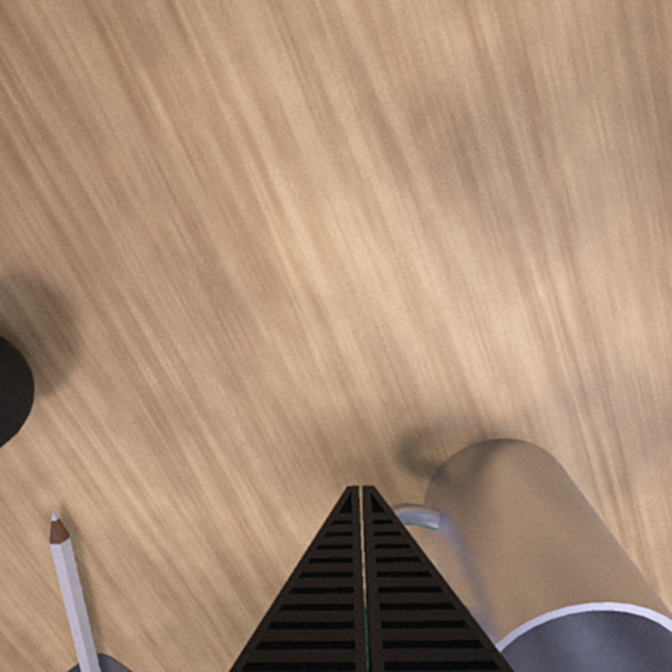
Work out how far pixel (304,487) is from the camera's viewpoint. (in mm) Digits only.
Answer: 249
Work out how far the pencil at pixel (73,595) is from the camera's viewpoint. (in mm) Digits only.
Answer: 260
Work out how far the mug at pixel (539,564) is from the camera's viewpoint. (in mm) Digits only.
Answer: 169
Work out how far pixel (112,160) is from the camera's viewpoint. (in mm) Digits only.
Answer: 197
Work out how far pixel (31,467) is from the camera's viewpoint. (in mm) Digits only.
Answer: 244
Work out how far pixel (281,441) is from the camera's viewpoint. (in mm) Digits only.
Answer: 240
